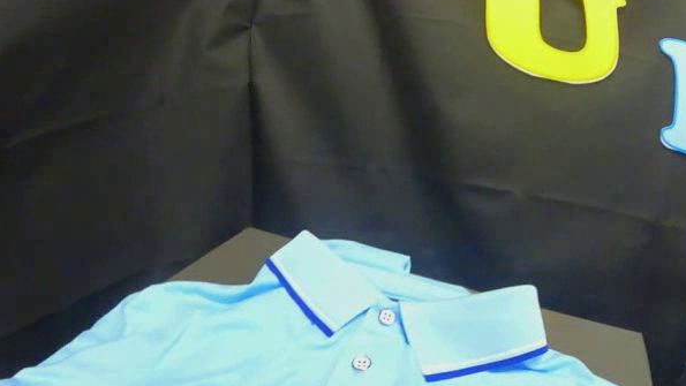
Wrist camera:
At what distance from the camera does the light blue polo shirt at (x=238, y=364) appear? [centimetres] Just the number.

17.5

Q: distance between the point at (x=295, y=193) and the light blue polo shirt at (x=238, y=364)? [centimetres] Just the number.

70.6

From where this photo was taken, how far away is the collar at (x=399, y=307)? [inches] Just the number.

8.1

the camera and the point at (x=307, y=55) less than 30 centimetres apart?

No.

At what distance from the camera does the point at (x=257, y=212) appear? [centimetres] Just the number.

90.4

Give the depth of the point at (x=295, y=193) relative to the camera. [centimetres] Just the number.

87.2

